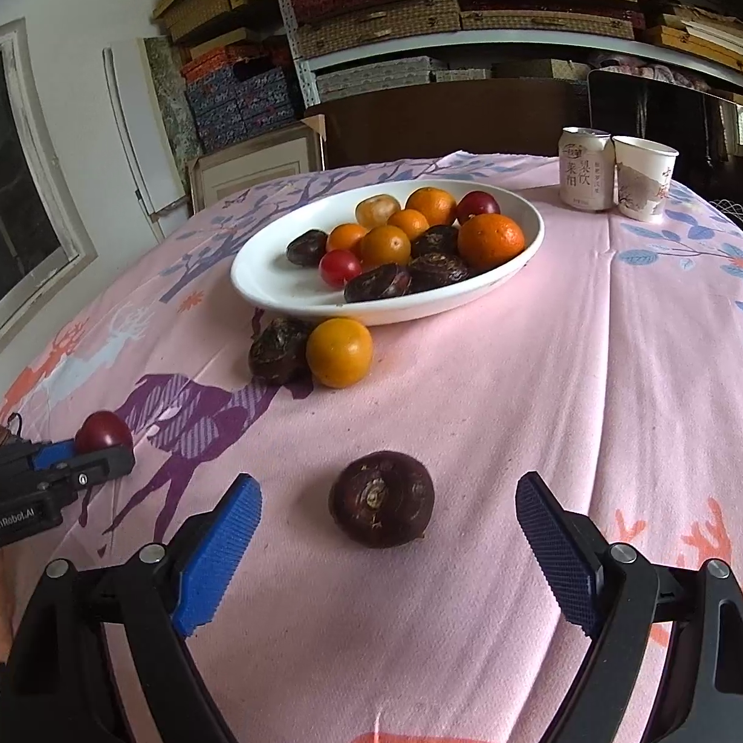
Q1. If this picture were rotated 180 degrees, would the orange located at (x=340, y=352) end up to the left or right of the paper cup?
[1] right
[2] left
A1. [1] right

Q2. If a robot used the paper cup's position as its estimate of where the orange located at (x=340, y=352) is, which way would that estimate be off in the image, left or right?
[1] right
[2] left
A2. [1] right

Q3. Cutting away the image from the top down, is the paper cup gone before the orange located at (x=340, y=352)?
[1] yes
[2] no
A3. [1] yes

